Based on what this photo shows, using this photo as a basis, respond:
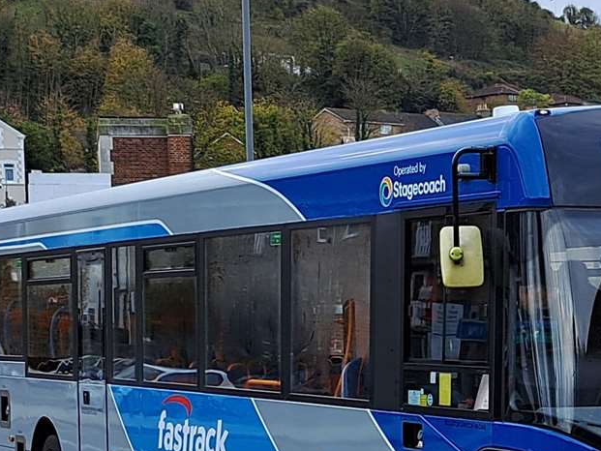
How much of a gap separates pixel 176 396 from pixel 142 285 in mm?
1124

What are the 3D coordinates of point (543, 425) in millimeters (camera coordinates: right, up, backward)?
(1208, -996, -8124)

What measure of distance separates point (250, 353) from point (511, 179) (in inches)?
128

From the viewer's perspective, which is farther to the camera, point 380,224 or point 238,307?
point 238,307

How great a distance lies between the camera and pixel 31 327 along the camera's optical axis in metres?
15.3

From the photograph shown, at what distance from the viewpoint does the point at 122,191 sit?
44.8 feet

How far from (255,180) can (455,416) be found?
10.1 ft

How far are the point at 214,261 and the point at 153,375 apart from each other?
138cm

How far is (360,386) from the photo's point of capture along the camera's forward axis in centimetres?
971

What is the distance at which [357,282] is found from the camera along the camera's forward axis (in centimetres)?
978

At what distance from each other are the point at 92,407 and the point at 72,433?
0.62 metres

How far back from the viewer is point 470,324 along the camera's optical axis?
28.4ft

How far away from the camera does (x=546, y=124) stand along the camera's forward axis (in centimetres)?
846

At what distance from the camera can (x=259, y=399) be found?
10.9m

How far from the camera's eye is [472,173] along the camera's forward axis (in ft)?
28.1

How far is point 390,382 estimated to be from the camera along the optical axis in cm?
937

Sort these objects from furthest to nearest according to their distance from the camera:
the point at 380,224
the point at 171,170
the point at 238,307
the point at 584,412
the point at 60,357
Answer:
1. the point at 171,170
2. the point at 60,357
3. the point at 238,307
4. the point at 380,224
5. the point at 584,412

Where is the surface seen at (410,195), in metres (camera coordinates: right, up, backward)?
(0.62, 0.17, -9.29)

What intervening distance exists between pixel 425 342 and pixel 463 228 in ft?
3.03

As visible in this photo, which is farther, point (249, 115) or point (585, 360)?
point (249, 115)

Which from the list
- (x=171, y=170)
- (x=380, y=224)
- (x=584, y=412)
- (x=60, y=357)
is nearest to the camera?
(x=584, y=412)

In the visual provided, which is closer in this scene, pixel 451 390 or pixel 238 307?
pixel 451 390

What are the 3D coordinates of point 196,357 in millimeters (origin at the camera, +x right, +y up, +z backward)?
(-743, -952, -11924)
